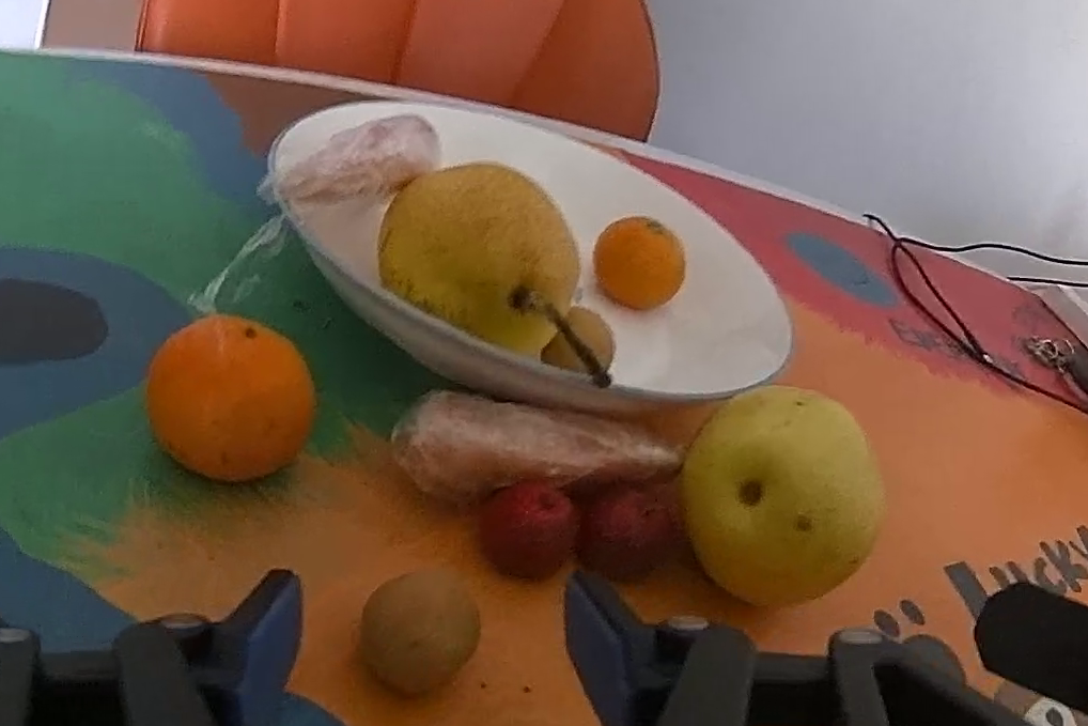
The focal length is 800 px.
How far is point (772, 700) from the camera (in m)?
0.093
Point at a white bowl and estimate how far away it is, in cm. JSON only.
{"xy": [723, 335], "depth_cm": 29.2}
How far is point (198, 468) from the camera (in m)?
0.188
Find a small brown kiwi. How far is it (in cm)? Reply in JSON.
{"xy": [420, 629], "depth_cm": 15.7}
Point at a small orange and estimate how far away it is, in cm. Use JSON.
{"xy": [230, 392], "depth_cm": 17.6}
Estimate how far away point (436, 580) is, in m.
0.165
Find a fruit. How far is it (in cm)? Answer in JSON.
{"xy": [781, 489], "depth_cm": 18.0}
